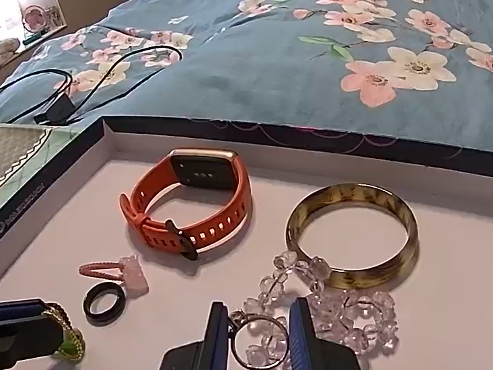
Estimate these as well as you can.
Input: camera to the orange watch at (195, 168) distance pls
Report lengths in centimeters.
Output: about 23.1 centimeters
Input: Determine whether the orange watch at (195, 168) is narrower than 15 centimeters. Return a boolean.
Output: true
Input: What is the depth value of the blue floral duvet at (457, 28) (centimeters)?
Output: about 58.0 centimeters
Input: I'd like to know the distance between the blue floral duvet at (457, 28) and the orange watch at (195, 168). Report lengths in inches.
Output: about 22.9 inches
